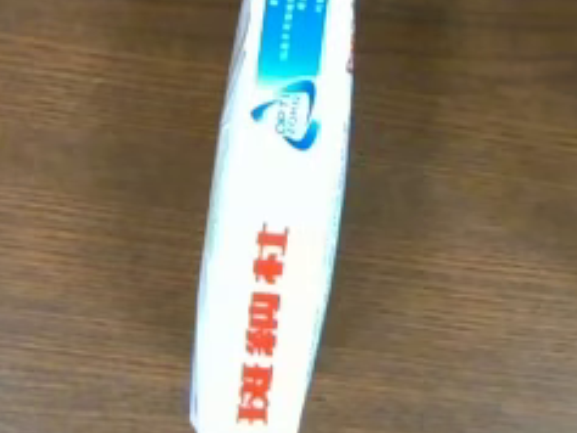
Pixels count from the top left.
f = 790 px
i need the depth for the spot at pixel (541, 324)
Answer in millimetres. Number only. 240
For this image, determine the depth of the spot at pixel (536, 88). Answer in millimetres. Number only. 237
How far does the spot at pixel (407, 251) sit from the spot at pixel (188, 25)? Answer in millimetres. Number only. 94
If I drew a straight line from the spot at pixel (541, 324) to the spot at pixel (137, 424), how long would it be? Answer in millimetres. Number only. 125
Could you work out the distance between the spot at pixel (110, 259) and the spot at pixel (419, 125)? Answer in millimetres. Number only. 100
